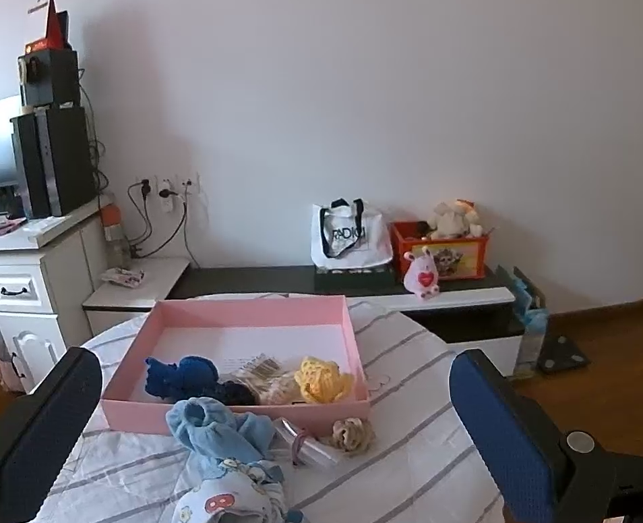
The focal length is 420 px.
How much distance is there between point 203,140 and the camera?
150.8cm

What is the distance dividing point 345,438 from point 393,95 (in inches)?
54.71

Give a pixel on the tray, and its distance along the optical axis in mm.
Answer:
[309, 413], 401 mm

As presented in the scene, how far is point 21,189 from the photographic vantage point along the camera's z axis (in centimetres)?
118.7

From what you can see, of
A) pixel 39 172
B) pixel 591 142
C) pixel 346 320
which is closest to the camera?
pixel 346 320

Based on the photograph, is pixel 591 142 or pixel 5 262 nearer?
pixel 5 262

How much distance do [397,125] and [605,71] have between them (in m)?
1.108

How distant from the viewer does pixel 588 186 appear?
5.414 ft

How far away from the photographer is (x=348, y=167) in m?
1.578

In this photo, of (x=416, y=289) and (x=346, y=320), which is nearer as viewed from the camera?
(x=346, y=320)

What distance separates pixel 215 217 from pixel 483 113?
117.2 cm

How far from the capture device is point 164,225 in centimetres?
161.2

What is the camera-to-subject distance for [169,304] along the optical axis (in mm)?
617

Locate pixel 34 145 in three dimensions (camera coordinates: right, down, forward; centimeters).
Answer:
(-97.6, -38.9, 113.6)

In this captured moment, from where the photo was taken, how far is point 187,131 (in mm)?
1491

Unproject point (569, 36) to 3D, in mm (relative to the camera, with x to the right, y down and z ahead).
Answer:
(1138, -951, 1404)

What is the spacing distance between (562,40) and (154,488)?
6.589 ft

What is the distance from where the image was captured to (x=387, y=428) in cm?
42.9
